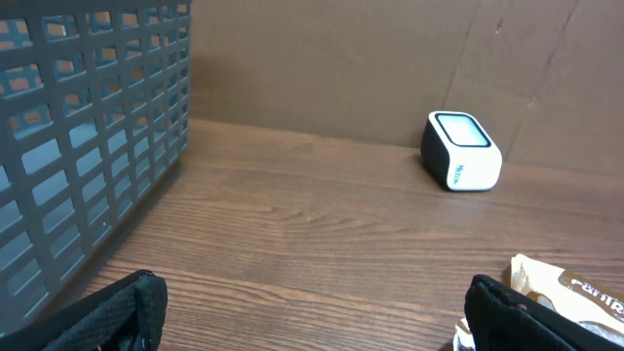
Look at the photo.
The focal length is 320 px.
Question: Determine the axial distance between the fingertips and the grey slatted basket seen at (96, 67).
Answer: 0.163 meters.

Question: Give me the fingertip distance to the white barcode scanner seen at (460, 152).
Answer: 0.428 meters.

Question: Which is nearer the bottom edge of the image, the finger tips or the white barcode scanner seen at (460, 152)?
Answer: The finger tips.

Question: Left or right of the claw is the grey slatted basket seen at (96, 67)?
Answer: Left.

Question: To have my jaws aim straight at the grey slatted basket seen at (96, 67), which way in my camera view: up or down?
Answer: Up.

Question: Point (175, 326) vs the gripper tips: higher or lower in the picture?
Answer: Lower.

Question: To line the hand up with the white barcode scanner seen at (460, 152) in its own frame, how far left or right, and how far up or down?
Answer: 0.214 meters to the right; 0.099 meters down.

